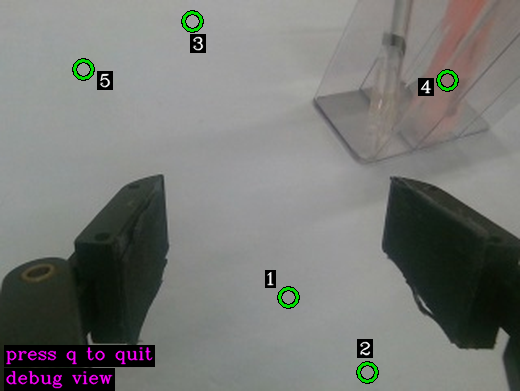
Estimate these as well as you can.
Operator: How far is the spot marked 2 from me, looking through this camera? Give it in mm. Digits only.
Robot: 142
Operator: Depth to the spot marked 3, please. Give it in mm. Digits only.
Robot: 252
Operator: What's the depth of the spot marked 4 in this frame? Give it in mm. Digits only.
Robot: 168
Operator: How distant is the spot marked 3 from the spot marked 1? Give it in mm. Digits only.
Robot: 206
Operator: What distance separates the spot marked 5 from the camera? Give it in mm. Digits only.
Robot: 199
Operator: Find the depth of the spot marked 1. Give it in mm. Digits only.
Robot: 152
